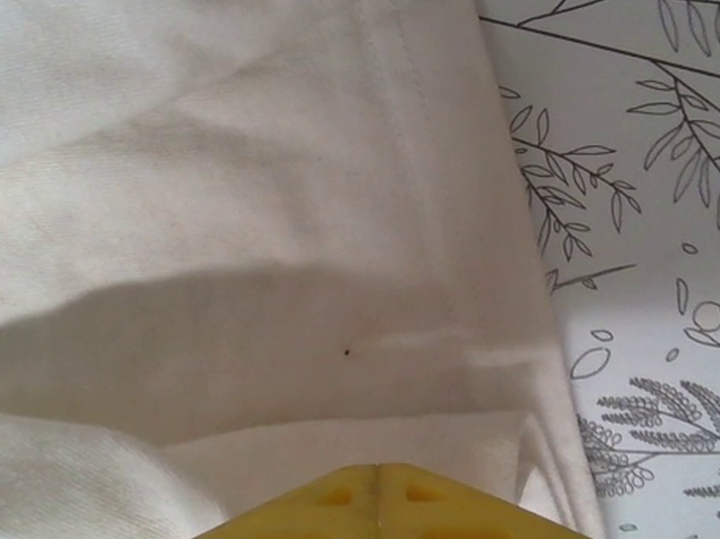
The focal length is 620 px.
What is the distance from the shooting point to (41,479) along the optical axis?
11.9cm

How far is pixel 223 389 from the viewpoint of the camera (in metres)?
0.13

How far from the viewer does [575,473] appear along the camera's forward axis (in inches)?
4.86

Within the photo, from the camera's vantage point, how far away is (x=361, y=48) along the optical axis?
0.364ft

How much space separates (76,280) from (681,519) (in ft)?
0.44

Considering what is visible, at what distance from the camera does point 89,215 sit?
126 millimetres

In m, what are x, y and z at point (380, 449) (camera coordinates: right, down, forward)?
(0.004, 0.035, 0.119)

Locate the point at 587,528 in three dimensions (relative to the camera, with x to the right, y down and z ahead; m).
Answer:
(0.047, 0.054, 0.127)

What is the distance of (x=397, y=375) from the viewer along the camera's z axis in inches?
4.92

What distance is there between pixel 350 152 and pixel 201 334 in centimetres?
4.9

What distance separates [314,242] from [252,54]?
0.04 metres

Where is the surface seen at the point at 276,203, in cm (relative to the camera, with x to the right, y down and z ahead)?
(-1.6, -1.3, 12.1)

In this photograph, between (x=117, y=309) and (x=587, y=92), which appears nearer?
(x=587, y=92)

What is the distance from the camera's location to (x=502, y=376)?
4.79 inches

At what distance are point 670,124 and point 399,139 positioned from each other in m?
0.05

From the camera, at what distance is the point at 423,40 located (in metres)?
0.11

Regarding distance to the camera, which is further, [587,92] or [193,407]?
[193,407]

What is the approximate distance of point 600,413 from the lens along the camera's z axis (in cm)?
12.3

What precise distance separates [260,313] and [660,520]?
0.09m
